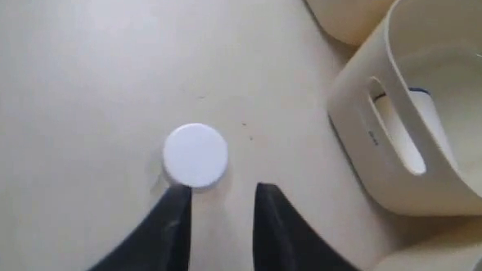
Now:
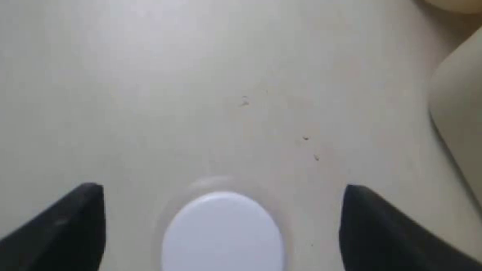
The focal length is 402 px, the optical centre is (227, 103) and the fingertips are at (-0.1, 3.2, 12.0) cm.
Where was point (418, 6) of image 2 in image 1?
[323, 36]
